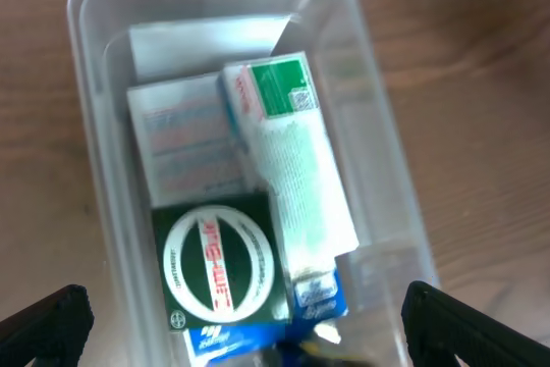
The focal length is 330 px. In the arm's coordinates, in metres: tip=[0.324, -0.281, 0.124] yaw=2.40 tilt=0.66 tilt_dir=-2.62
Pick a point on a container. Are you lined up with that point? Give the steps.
Container: at (145, 41)
Where the gripper would land if lowered straight down: (203, 276)
Gap right in the image ≈ -0.036 m
Gap up in the image ≈ 0.128 m
Image right, in the arm's axes = (cos(yaw), sin(yaw)) = (cos(2.40), sin(2.40)) = (-0.737, 0.675)
Image up, in the arm's axes = (-sin(yaw), cos(yaw)) = (-0.675, -0.737)
Move = gap right × image right + gap up × image up = -0.036 × (-0.737, 0.675) + 0.128 × (-0.675, -0.737) = (-0.060, -0.119) m
Target = tip + move = (0.324, -0.281) + (-0.060, -0.119) = (0.264, -0.400) m
Length of the move = √((-0.060)² + (-0.119)²) = 0.133 m
Lined up (within 0.02 m)? 0.133 ≥ 0.02, so no
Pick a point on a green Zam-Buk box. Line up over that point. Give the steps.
Green Zam-Buk box: at (223, 281)
Where the gripper would land if lowered straight down: (203, 276)
Gap right in the image ≈ 0.009 m
Gap up in the image ≈ -0.003 m
Image right, in the arm's axes = (cos(yaw), sin(yaw)) = (cos(2.40), sin(2.40)) = (-0.737, 0.675)
Image up, in the arm's axes = (-sin(yaw), cos(yaw)) = (-0.675, -0.737)
Move = gap right × image right + gap up × image up = 0.009 × (-0.737, 0.675) + (-0.003) × (-0.675, -0.737) = (-0.005, 0.008) m
Target = tip + move = (0.324, -0.281) + (-0.005, 0.008) = (0.319, -0.273) m
Length of the move = √((-0.005)² + 0.008²) = 0.009 m
Lined up before moving (within 0.02 m)? 0.009 < 0.02, so yes
